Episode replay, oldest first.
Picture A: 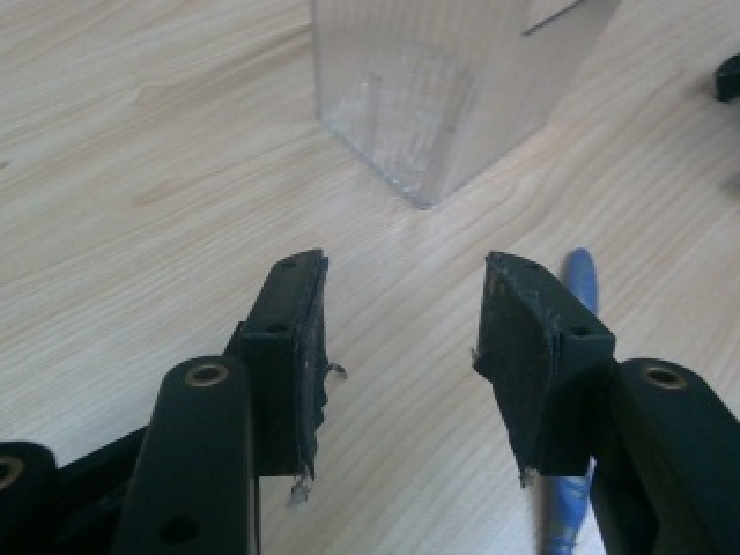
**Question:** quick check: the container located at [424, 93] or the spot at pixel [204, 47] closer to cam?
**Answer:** container located at [424, 93]

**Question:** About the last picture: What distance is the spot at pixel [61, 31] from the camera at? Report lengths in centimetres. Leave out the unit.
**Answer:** 27.0

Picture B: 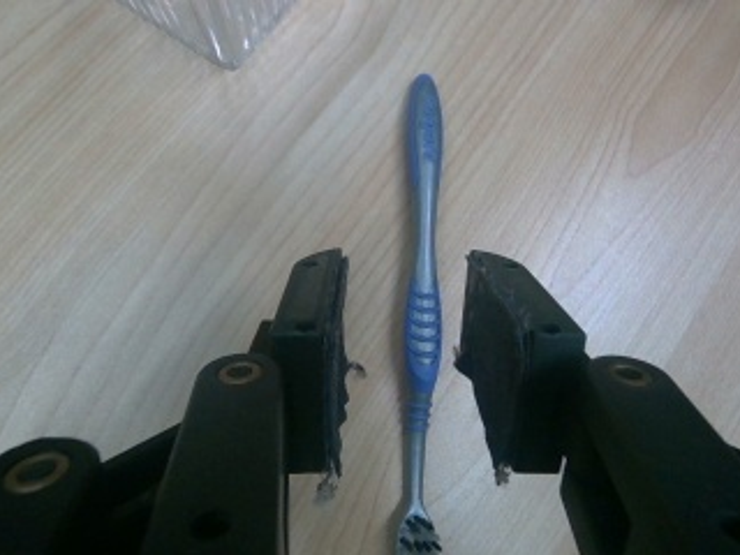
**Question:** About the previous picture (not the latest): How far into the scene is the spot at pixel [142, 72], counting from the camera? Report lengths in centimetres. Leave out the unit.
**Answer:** 26.0

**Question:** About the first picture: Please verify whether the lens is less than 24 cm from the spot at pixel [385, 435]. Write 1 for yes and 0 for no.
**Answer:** 1

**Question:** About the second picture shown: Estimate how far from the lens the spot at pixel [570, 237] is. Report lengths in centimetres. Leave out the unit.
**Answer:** 18.6

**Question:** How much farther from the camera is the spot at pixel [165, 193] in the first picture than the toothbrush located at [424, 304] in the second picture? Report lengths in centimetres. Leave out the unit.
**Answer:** 5.2

